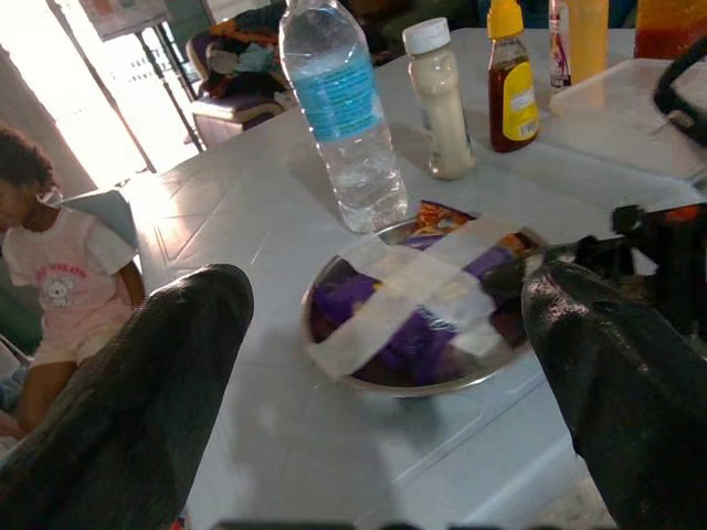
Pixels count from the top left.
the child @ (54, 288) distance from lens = 40.4 inches
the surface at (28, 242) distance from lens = 40.1 inches
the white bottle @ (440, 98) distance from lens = 15.6 inches
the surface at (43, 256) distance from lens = 40.0 inches
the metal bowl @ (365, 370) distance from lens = 9.5 inches
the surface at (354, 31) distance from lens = 12.7 inches
